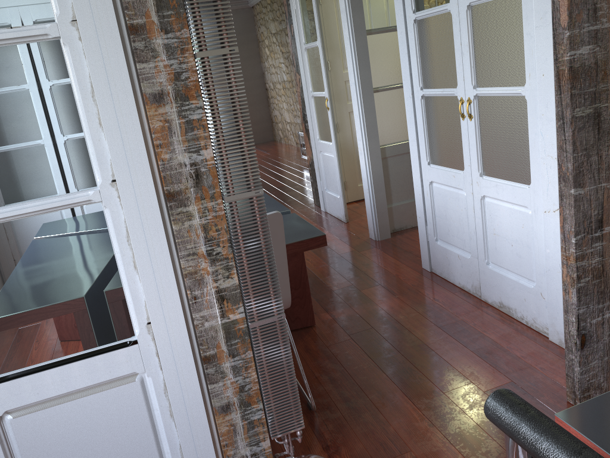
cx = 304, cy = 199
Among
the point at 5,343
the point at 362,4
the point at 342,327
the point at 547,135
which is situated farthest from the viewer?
the point at 362,4

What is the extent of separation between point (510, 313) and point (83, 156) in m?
2.25

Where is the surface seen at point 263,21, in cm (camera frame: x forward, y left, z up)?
(1032, 82, 347)

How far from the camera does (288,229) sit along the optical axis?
260cm

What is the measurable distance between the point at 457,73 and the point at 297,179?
444cm

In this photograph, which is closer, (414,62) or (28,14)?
(28,14)

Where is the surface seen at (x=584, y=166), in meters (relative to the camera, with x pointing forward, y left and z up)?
(1.80, -0.95, 0.11)

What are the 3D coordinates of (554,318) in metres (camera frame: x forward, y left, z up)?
(2.43, -1.15, -0.55)

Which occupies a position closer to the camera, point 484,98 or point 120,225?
point 120,225

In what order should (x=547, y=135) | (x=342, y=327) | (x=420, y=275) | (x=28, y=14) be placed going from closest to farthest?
(x=28, y=14)
(x=547, y=135)
(x=342, y=327)
(x=420, y=275)

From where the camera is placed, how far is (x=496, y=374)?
7.57ft

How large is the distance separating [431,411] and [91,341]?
1.37 metres

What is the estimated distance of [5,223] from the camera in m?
1.38

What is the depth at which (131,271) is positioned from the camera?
1.49 m

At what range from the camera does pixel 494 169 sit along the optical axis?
2641 millimetres

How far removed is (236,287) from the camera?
157cm

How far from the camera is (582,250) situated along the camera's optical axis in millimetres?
1868

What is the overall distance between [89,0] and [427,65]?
2.11 meters

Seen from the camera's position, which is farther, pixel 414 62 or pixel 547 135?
pixel 414 62

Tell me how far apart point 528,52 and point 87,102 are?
1780 millimetres

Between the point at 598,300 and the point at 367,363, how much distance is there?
1.07 m

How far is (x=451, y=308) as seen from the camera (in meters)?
2.94

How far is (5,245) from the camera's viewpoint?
139 centimetres
